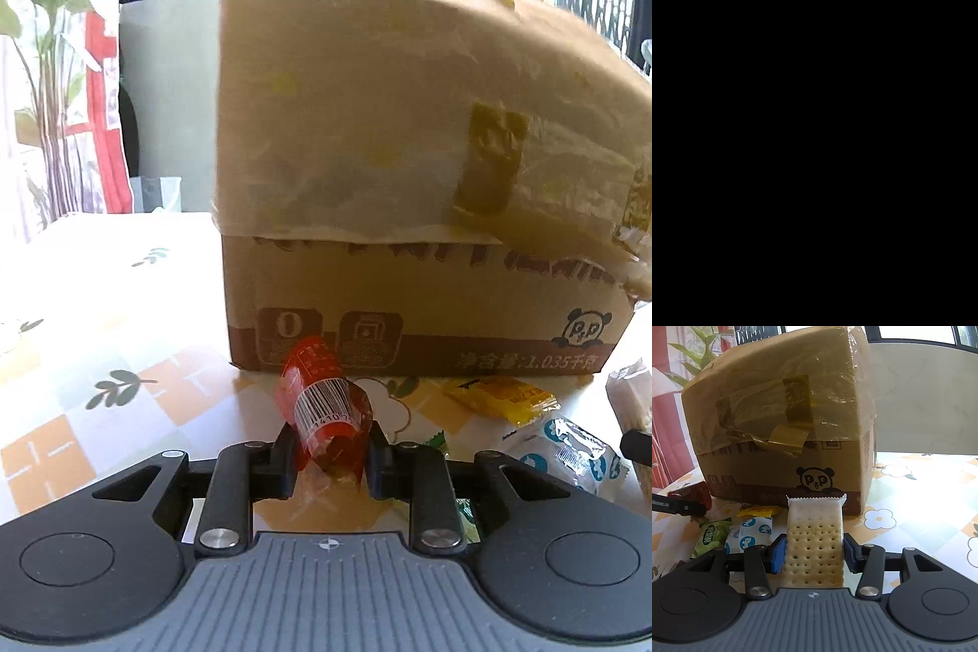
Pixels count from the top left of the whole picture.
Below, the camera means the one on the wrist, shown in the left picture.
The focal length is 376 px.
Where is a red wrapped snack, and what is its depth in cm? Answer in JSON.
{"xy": [325, 407], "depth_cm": 12.7}
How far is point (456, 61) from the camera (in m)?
0.113
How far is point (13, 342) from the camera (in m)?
0.221
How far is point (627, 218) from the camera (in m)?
0.159
